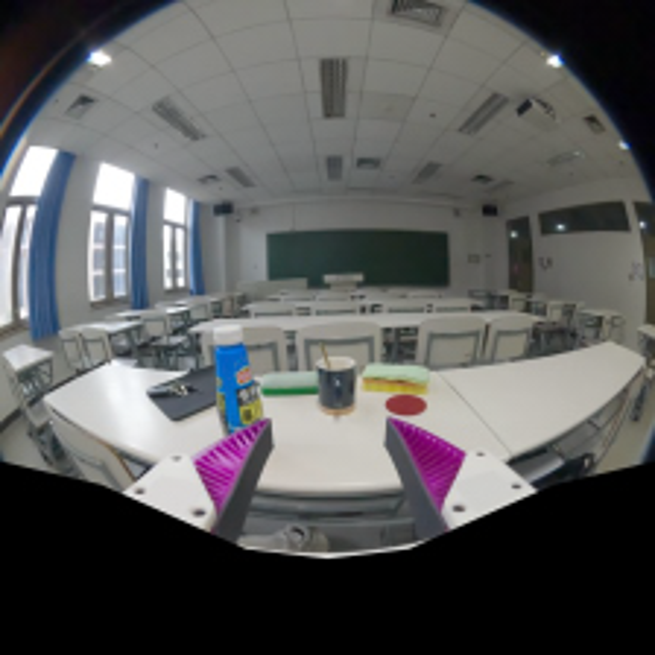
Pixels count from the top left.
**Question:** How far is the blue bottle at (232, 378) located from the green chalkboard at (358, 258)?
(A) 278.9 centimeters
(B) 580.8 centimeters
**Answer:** B

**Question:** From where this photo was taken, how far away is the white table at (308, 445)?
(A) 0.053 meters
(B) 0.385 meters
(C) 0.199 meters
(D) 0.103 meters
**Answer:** B

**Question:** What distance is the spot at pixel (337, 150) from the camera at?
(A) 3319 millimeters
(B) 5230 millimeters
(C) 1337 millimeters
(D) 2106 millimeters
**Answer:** A

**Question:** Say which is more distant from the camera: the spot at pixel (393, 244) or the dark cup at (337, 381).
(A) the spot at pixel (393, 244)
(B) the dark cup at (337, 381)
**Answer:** A

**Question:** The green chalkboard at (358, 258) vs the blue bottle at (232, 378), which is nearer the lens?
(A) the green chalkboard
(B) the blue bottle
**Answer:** B

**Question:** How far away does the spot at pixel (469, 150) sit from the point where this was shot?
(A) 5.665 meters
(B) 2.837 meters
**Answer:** B

